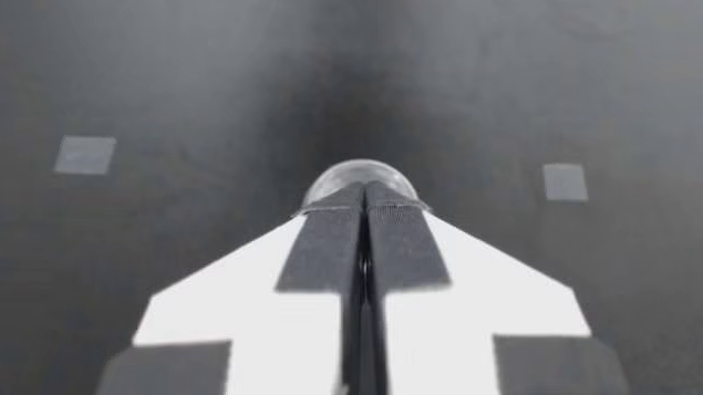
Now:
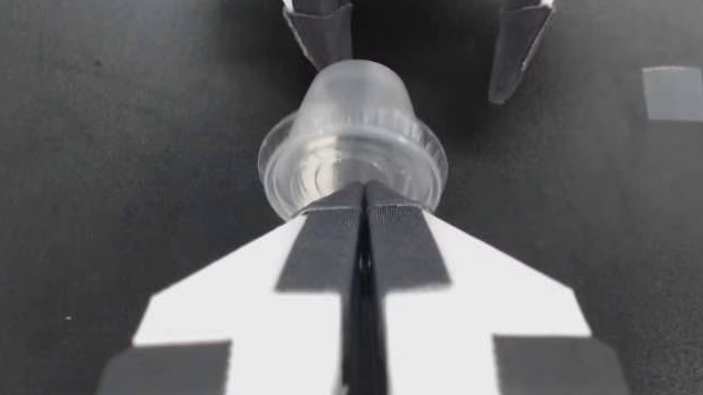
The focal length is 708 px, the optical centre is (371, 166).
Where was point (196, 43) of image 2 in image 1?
[251, 141]
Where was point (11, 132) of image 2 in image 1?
[128, 194]
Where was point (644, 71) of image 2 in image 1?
[545, 167]
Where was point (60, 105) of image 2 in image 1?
[161, 178]
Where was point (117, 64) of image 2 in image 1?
[199, 153]
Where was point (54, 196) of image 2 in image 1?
[156, 236]
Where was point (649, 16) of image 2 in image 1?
[550, 132]
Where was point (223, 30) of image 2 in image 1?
[268, 133]
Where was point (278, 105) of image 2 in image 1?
[304, 182]
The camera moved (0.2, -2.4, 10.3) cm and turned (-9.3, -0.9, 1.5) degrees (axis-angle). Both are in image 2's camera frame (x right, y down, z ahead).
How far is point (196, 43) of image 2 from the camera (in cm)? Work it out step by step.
In image 1: (251, 141)
Lens distortion: small
Corrected for the turn = (251, 141) rotated by (9.3, 0.9, -1.5) degrees = (258, 28)
Parallax in x = 258 − 196 = 62 px
Pixels from centre = 258 − 371 = -113 px
Depth = (focal length × move right − pixels from centre × move ahead) ÷ parallax = (708 × 0.2 − (-113) × 10.3) ÷ 62 = (141.6 − (-1163.9)) ÷ 62 = 1305.5 ÷ 62 = 21.1 cm
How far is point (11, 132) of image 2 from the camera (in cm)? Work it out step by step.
In image 1: (128, 194)
Lens distortion: small
Corrected for the turn = (128, 194) rotated by (9.3, 0.9, -1.5) degrees = (138, 85)
Parallax in x = 138 − 11 = 127 px
Pixels from centre = 138 − 371 = -233 px
Depth = (focal length × move right − pixels from centre × move ahead) ÷ parallax = (708 × 0.2 − (-233) × 10.3) ÷ 127 = (141.6 − (-2399.9)) ÷ 127 = 2541.5 ÷ 127 = 20.0 cm
